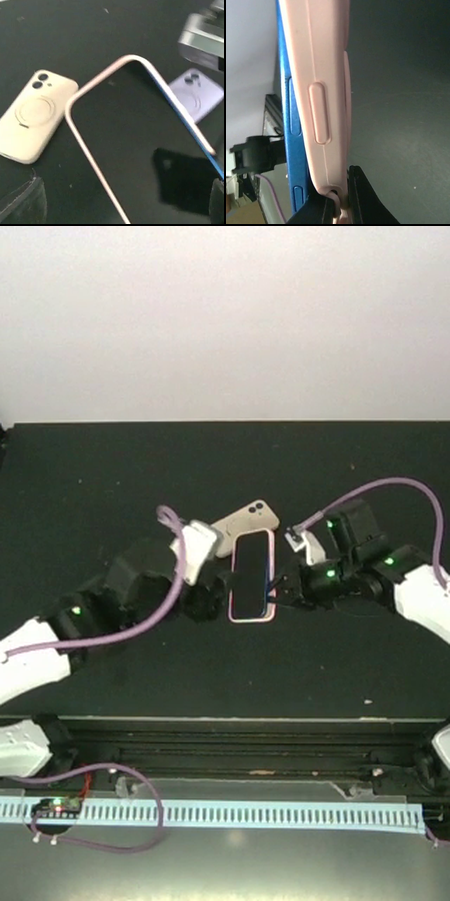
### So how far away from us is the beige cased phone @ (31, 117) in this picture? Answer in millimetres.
370 millimeters.

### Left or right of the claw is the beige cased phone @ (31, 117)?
Left.

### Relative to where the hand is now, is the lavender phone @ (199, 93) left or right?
Right.

